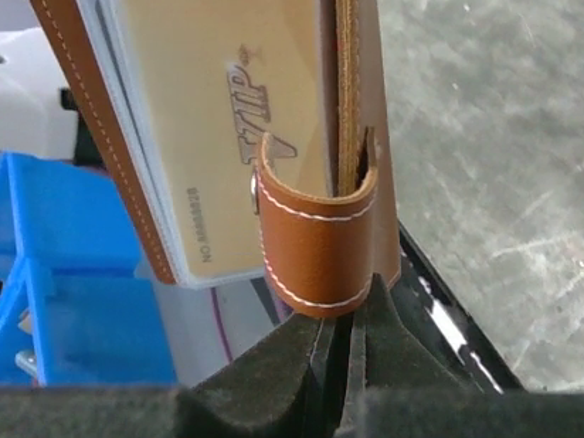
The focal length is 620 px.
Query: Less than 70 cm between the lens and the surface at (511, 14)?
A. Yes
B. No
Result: A
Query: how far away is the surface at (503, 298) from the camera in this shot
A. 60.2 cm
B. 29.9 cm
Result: B
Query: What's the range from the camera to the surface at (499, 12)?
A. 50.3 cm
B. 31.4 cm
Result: B
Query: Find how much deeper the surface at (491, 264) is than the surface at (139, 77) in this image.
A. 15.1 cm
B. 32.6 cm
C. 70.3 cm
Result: A
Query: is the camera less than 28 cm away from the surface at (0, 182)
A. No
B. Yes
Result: A
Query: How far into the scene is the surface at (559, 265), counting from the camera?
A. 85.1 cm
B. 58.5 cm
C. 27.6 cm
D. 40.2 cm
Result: C
